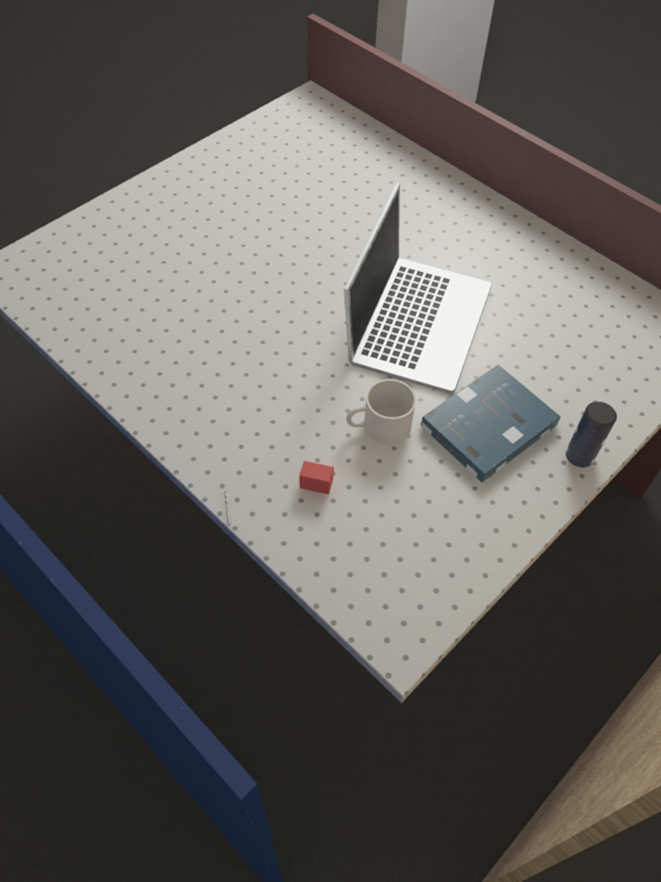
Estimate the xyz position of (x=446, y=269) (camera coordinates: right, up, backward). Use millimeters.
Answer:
(248, 367, -1710)

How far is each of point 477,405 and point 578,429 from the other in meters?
0.190

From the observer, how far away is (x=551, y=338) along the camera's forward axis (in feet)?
5.267

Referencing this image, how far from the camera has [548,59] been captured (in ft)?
10.921

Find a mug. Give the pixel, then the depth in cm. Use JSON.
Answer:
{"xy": [390, 405], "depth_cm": 149.3}

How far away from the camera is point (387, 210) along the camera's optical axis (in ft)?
4.983

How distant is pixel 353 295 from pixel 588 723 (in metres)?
1.110

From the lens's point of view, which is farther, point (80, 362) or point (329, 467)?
point (80, 362)

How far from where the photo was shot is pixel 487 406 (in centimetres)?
146.9

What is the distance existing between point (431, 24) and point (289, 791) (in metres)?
2.356

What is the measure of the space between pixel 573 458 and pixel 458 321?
374mm

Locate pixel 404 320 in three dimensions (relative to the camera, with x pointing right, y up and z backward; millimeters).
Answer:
(150, 241, -1608)

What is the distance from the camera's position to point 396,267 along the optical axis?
1.693 meters

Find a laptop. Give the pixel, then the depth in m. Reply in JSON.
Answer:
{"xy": [409, 311], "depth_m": 1.622}

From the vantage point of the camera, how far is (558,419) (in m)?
1.462

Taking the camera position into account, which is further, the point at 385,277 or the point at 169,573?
the point at 169,573

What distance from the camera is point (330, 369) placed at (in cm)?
154.8

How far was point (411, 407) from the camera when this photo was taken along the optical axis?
144.2 cm

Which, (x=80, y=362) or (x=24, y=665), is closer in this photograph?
(x=80, y=362)
